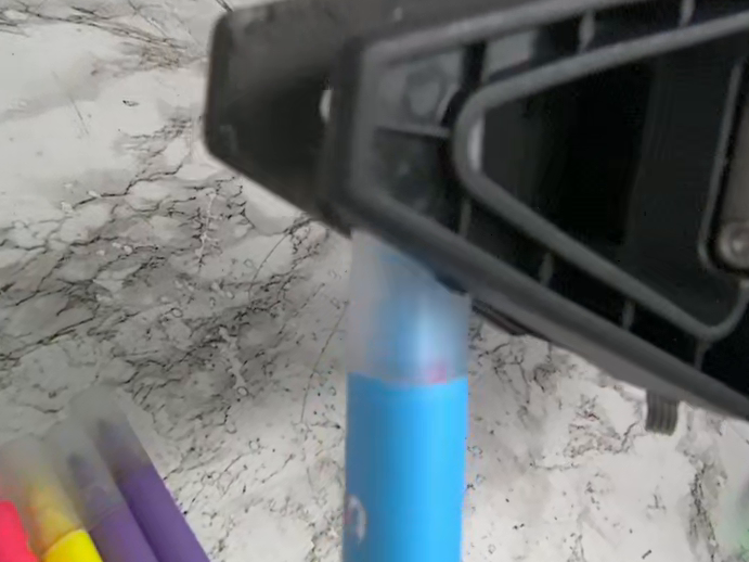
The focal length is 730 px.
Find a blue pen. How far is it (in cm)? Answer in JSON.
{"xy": [403, 452], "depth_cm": 8.2}
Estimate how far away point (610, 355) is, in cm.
8.8
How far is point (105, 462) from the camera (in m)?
0.25
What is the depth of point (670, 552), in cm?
40.5
